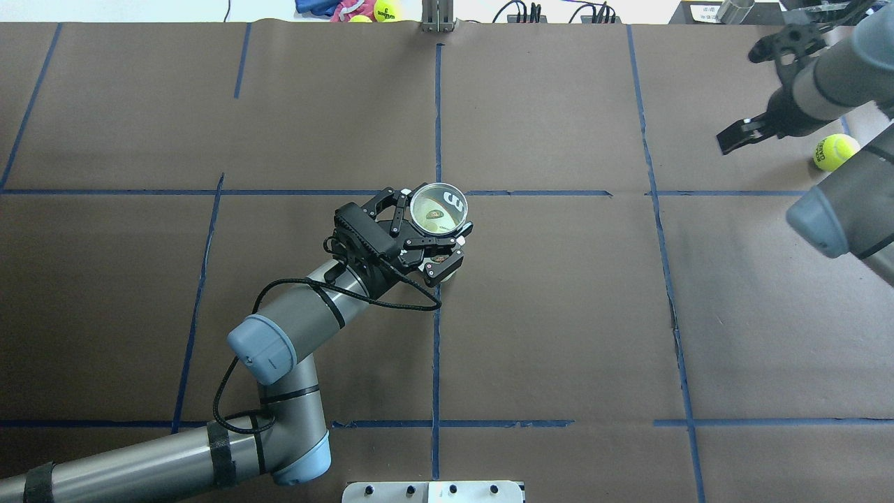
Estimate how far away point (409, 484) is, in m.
0.715
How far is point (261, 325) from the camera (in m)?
0.527
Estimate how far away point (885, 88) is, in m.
0.501
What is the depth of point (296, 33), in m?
1.026
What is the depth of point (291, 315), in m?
0.539
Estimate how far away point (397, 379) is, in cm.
78.1
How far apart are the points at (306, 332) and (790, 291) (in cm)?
79.4
